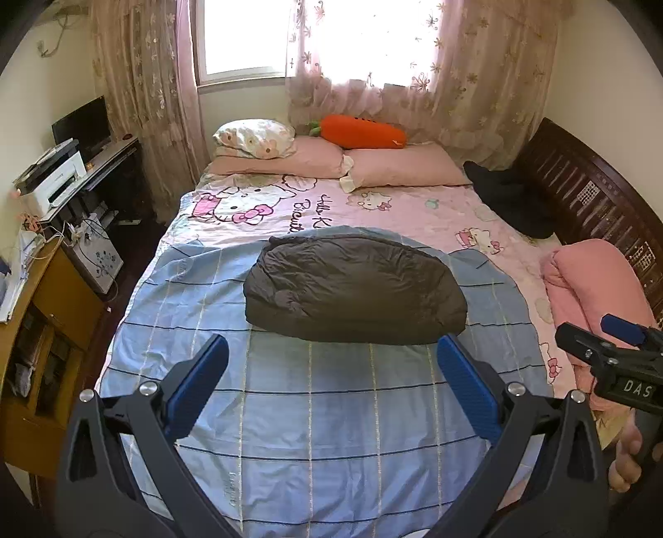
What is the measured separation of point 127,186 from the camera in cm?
124.8

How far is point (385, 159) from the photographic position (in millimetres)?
1134

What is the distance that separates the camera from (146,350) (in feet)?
1.755

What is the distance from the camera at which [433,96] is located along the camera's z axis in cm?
112.6

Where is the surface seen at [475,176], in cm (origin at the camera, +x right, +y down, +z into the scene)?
(76.8, -46.6, 114.1)

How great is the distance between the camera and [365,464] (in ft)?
1.382

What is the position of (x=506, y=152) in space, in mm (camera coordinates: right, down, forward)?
(1157, -743, 1268)

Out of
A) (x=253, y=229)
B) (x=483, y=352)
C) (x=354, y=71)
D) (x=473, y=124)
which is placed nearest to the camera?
(x=483, y=352)

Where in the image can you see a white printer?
(52, 179)

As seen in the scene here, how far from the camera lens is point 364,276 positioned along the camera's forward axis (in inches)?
23.41

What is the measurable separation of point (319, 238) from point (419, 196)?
25.38 inches

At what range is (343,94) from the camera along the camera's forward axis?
115.4 centimetres

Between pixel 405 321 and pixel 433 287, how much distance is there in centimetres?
13.5

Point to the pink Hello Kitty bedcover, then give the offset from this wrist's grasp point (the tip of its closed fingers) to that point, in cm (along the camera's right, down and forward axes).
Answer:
(373,202), offset (17.8, -29.5, 90.9)

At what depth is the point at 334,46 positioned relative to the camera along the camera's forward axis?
0.936 metres

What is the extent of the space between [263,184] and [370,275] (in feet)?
2.455

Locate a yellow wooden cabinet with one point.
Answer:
[45, 331]

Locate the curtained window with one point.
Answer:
(352, 37)

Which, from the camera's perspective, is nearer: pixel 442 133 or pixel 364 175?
pixel 364 175

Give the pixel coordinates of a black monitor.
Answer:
[83,124]

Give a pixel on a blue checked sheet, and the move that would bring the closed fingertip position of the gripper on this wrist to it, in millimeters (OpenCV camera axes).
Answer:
[332, 414], offset (2, 302, 372)

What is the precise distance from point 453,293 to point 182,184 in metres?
1.689

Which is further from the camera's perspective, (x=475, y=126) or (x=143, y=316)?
(x=475, y=126)
